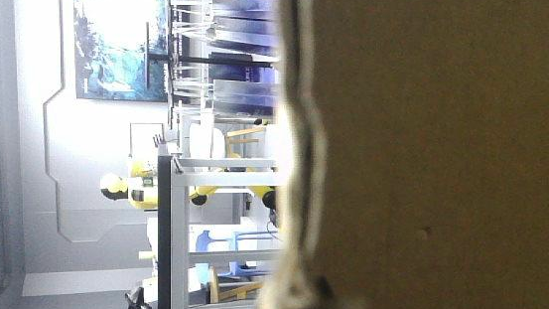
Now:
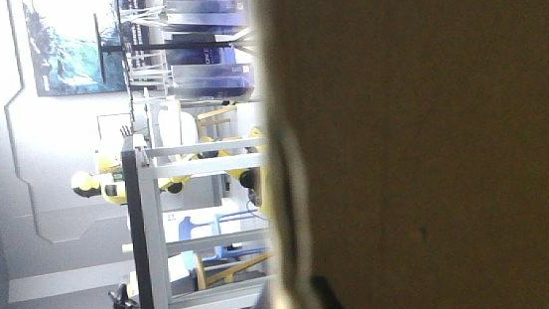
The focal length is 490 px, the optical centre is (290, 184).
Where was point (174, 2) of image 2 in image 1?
[223, 19]
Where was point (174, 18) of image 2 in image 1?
[222, 34]
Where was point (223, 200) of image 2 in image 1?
[242, 219]
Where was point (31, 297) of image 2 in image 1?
[45, 293]
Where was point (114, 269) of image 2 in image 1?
[129, 275]
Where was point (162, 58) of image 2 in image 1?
[203, 71]
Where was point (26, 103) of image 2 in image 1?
[64, 103]
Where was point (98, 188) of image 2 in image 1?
[126, 192]
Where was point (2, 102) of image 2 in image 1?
[41, 100]
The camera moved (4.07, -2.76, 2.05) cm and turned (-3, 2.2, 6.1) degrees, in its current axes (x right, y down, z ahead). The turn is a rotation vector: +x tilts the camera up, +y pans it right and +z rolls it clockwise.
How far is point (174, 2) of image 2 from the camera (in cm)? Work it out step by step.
In image 1: (223, 19)
Lens distortion: small
Without the rotation = (223, 19) rotated by (3, -2.2, -6.1) degrees = (183, -2)
Shift in x = 183 - 174 = 9 px, too small to triangulate
Estimated depth ~ 247.6 cm
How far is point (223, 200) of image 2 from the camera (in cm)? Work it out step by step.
In image 1: (242, 219)
Lens distortion: small
Without the rotation = (242, 219) rotated by (3, -2.2, -6.1) degrees = (226, 199)
Shift in x = 226 - 223 = 3 px, too small to triangulate
Estimated depth ~ 622.6 cm
